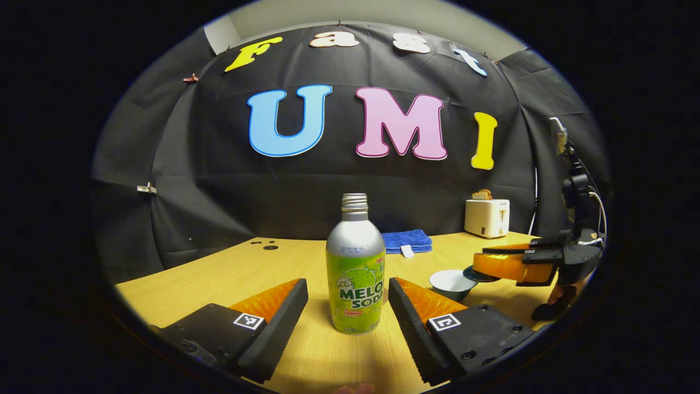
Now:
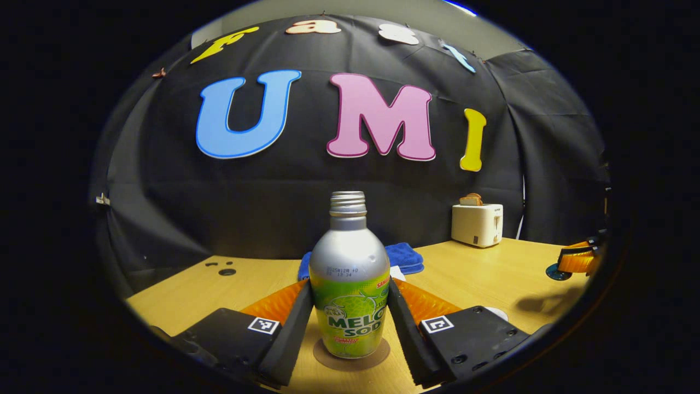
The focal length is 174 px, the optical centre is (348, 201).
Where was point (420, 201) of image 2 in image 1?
[433, 194]
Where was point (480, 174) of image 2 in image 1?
[493, 172]
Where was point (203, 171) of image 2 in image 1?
[254, 166]
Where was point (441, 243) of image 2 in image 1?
[455, 234]
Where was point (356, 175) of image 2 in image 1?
[380, 171]
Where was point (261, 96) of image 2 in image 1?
[301, 107]
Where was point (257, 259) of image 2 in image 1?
[297, 240]
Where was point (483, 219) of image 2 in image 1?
[489, 212]
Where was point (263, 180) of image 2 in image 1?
[306, 175]
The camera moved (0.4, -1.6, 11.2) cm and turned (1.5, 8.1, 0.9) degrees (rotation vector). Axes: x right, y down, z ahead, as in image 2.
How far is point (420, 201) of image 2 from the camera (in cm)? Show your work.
In image 1: (433, 194)
Lens distortion: too large to triangulate
Depth ~ 47.3 cm
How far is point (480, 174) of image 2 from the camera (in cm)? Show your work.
In image 1: (493, 172)
Lens distortion: too large to triangulate
Depth ~ 52.0 cm
